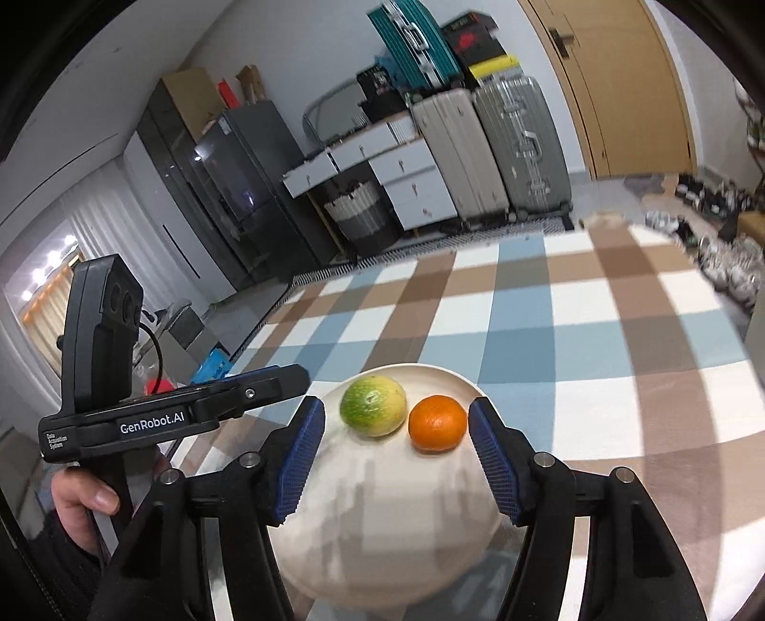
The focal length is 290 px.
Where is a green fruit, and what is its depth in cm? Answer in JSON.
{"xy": [373, 406], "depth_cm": 22.0}
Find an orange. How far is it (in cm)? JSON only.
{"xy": [436, 419], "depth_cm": 19.7}
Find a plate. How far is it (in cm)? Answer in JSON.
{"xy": [388, 522], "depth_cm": 17.9}
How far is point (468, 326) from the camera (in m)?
0.308
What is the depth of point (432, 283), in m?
0.407
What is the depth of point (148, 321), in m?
1.244
